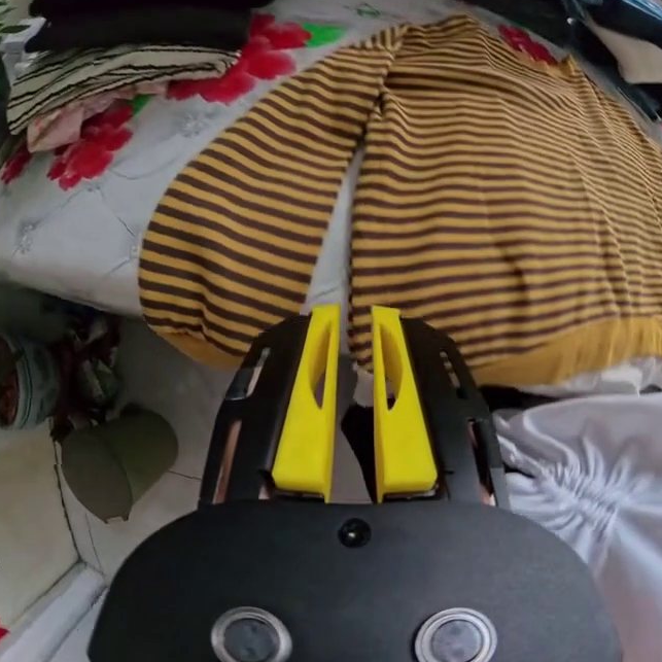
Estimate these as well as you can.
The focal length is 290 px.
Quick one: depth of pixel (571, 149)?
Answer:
25.1cm.
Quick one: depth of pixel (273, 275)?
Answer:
22.5cm.
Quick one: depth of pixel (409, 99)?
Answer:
24.9cm.
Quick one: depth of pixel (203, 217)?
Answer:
21.6cm.
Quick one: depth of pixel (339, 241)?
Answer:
23.3cm.
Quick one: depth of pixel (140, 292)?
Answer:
22.3cm.
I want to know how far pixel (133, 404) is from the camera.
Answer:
104.8cm.
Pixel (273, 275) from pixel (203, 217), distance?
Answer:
7.7cm.
